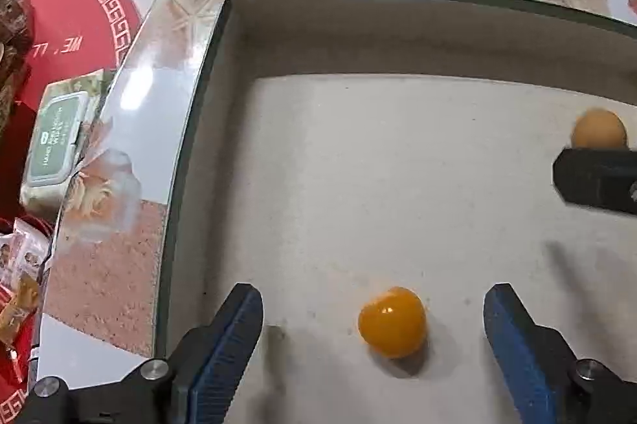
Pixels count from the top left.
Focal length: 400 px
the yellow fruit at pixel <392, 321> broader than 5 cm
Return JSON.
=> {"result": false}
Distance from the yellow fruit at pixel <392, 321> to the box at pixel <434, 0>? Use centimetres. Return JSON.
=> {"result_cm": 12.3}
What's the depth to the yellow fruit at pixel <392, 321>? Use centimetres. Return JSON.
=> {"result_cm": 11.6}
